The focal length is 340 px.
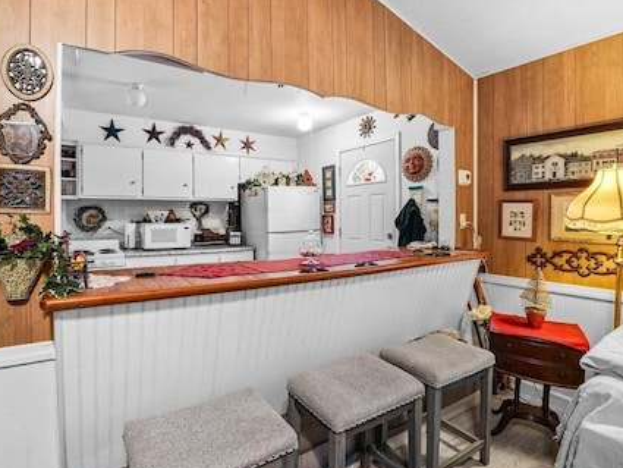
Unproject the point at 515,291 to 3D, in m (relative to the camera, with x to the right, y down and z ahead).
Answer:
(1.57, 0.43, 2.87)

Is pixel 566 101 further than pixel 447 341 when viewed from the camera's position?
Yes

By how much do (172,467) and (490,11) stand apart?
2859mm

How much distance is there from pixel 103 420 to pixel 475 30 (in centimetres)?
313

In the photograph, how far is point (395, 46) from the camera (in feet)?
7.81

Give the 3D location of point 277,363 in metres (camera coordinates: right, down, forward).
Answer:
(-0.19, 0.67, 1.84)

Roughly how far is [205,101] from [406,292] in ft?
8.47

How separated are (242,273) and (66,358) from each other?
2.59 ft

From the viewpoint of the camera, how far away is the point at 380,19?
228 cm

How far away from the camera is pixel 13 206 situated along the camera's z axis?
3.95 feet

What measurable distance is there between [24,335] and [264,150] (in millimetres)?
3822

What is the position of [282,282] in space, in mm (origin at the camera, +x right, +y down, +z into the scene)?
(-147, 220, 1624)

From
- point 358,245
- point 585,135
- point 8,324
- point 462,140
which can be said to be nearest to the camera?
point 8,324

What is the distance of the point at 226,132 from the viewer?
4398mm

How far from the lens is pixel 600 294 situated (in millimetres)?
2466

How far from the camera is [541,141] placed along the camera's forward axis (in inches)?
104

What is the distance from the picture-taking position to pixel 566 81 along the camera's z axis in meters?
2.51

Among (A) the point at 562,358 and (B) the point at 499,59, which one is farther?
(B) the point at 499,59

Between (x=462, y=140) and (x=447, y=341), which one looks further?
(x=462, y=140)

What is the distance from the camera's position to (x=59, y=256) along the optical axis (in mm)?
1259

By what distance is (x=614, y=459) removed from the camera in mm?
1505

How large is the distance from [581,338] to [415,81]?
1893 millimetres

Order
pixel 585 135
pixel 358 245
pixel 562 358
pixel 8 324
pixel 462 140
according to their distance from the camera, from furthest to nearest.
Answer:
pixel 358 245 > pixel 462 140 > pixel 585 135 > pixel 562 358 > pixel 8 324
